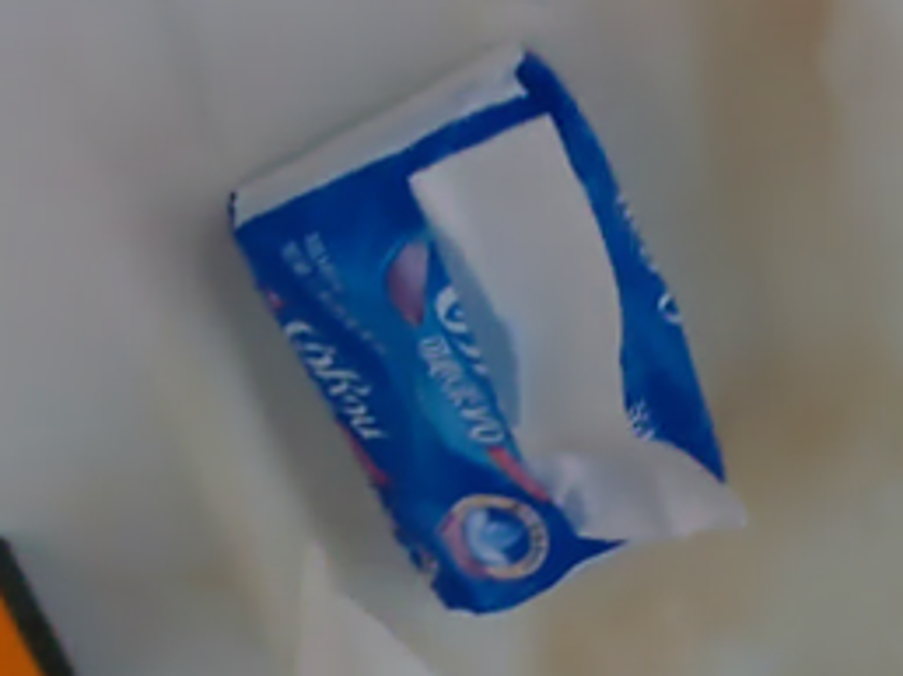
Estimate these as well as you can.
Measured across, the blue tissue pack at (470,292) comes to 0.104m.
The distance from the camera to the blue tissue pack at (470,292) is 0.410m.
